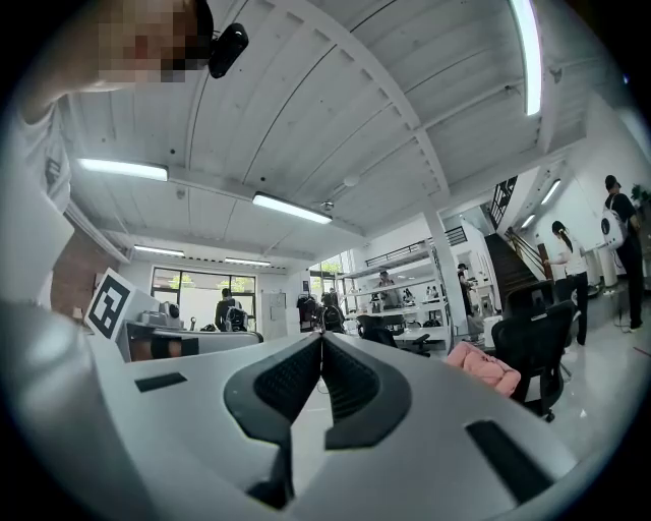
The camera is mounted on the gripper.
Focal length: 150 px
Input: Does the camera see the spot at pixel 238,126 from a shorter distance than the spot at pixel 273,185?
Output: yes
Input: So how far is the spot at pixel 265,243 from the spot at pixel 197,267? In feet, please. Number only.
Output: 9.2
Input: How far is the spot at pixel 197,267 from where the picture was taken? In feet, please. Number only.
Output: 13.8
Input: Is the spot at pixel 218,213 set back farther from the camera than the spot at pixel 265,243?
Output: no
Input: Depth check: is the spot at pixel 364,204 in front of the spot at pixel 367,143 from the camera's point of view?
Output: no
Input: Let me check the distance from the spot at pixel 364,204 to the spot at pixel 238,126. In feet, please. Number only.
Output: 7.4
